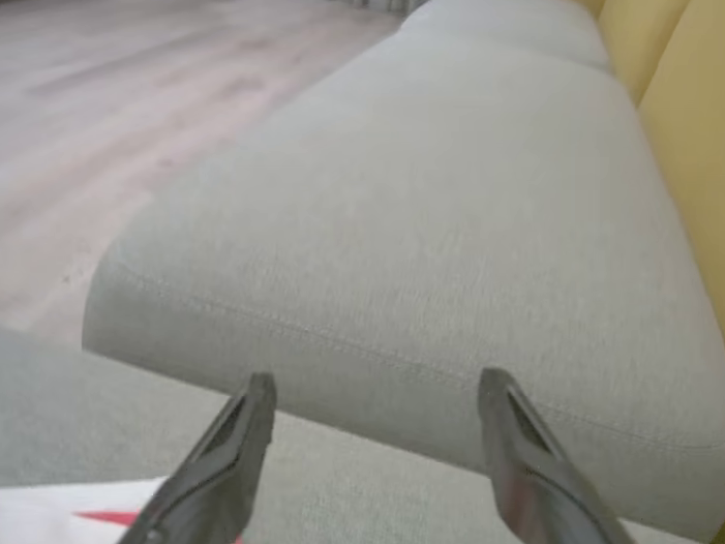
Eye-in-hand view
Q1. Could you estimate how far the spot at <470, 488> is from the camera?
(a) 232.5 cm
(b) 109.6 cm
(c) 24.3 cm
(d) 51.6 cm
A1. c

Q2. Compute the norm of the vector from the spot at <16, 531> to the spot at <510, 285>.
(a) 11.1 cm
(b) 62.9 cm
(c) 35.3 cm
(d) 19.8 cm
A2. c

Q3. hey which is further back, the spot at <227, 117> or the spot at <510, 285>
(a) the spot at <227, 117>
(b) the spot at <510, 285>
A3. a

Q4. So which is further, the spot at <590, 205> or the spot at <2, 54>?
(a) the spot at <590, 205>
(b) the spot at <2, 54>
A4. b

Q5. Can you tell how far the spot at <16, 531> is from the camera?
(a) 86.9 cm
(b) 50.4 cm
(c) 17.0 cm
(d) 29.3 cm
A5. c

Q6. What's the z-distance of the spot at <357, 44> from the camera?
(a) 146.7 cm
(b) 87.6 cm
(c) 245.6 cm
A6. c

